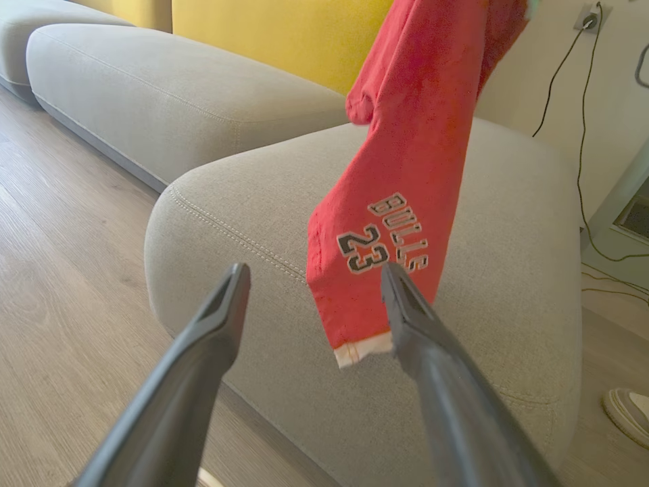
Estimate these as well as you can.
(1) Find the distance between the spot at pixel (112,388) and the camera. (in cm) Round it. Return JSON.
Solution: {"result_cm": 54}
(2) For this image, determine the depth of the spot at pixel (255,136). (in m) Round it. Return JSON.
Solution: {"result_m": 0.72}
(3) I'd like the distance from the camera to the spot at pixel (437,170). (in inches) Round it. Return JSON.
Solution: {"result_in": 8}
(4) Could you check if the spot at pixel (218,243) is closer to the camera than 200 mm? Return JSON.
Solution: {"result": false}
